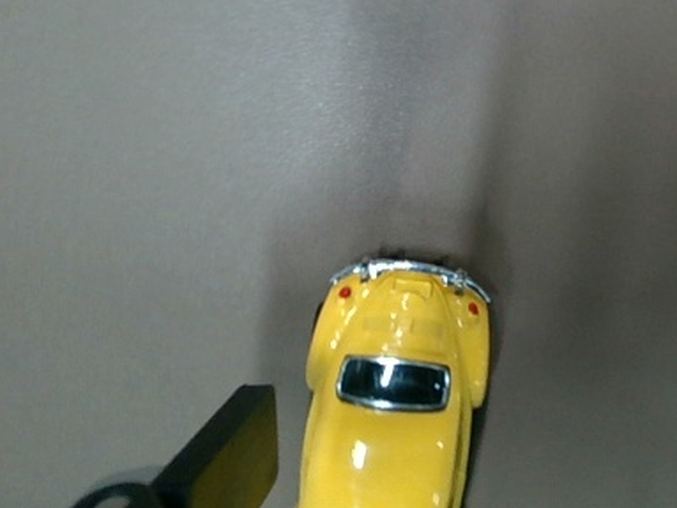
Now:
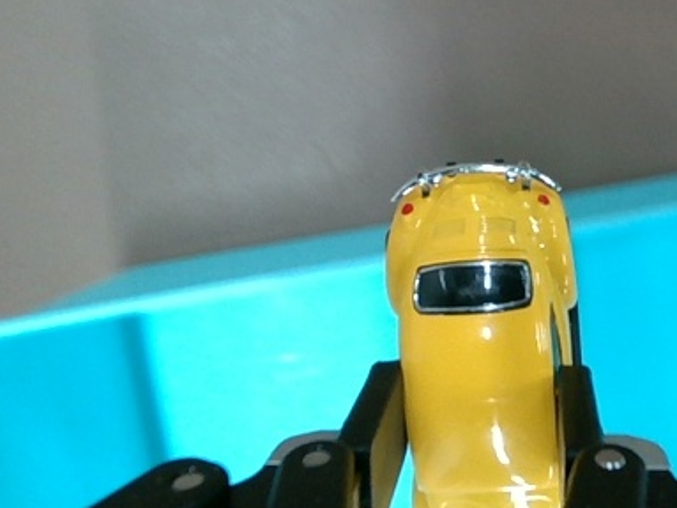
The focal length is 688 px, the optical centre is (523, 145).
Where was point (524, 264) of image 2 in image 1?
moved
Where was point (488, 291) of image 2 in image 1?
moved
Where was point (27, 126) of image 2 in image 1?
out of view
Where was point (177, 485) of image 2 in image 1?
on the gripper
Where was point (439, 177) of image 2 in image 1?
moved
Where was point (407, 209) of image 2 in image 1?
moved
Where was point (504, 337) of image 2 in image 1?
moved
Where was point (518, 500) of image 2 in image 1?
out of view
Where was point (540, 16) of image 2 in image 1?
[629, 408]
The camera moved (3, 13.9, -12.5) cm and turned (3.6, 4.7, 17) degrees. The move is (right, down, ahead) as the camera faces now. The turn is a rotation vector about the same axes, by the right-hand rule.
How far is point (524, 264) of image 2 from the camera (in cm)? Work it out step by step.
In image 1: it moved, so can't triangulate
Estimated depth ≈ 15.1 cm
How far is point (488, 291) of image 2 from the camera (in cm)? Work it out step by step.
In image 1: it moved, so can't triangulate
Estimated depth ≈ 14.7 cm
